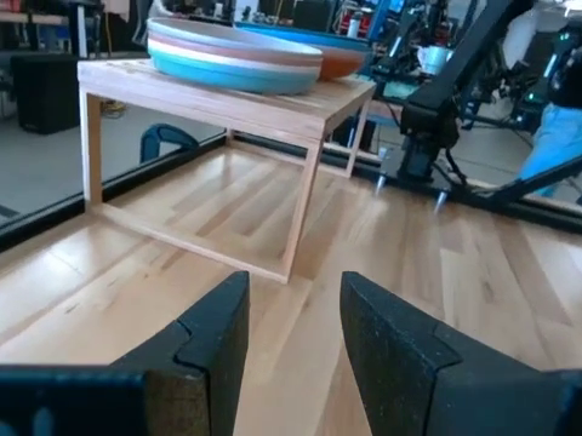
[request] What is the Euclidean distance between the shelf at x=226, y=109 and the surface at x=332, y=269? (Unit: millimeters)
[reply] 207 millimetres.
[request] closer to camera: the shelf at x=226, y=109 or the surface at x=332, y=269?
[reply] The shelf at x=226, y=109.
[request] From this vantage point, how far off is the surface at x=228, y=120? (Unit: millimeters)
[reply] 347 millimetres.
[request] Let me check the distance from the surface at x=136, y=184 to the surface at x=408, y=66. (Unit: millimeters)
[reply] 2132 millimetres.
